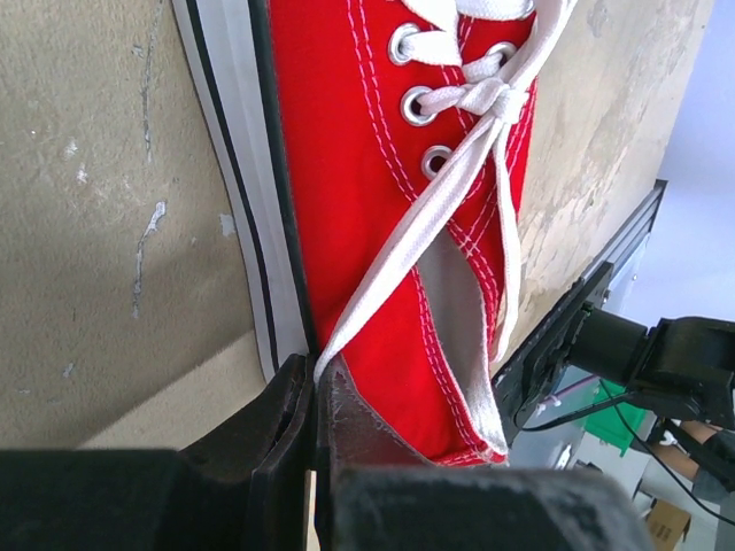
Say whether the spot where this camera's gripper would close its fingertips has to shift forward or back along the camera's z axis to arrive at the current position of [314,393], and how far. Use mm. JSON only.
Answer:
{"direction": "back", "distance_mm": 38}

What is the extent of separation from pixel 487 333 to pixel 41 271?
0.401ft

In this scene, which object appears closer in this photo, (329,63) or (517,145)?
(329,63)

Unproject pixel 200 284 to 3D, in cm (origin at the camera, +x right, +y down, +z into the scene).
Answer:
(-4.7, 0.2, 13.5)

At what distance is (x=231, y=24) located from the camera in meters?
0.09

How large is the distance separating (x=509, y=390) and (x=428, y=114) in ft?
1.15

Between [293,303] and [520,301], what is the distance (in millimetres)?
282

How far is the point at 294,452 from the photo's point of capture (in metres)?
0.08

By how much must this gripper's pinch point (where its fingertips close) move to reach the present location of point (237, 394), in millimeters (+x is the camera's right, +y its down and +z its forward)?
(-29, 14, 17)

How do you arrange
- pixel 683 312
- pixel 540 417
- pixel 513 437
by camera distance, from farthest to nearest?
pixel 683 312, pixel 540 417, pixel 513 437

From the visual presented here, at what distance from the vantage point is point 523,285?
369 mm

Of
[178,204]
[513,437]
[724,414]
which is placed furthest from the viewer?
[513,437]

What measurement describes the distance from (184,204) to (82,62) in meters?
0.04

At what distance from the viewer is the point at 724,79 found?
1.846ft

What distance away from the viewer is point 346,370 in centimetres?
12.5

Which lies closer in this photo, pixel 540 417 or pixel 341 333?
pixel 341 333

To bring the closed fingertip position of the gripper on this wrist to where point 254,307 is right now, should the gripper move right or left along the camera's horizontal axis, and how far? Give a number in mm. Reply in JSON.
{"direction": "left", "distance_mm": 20}

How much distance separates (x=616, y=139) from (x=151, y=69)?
41.5 cm

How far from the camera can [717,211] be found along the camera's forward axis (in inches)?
25.07

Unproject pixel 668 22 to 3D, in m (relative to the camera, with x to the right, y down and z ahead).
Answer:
(0.250, -0.210, 0.421)

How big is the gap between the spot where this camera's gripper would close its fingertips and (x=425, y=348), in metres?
0.03

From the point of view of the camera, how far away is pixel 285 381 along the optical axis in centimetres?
11.3

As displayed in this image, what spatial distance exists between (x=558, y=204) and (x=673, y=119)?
1.121ft

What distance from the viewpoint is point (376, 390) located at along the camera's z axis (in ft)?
0.51

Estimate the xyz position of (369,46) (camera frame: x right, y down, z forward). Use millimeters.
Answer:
(0, -52, 112)

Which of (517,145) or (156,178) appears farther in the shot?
(517,145)

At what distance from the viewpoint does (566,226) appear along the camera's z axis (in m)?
0.40
